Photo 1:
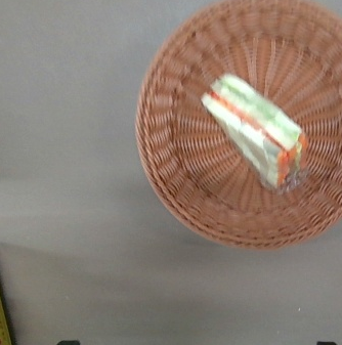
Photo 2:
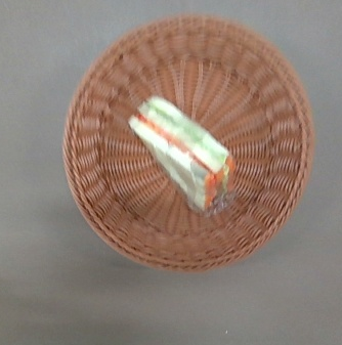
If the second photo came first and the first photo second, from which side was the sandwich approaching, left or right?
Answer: left
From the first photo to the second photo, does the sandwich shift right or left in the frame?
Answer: left
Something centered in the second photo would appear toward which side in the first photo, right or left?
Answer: right
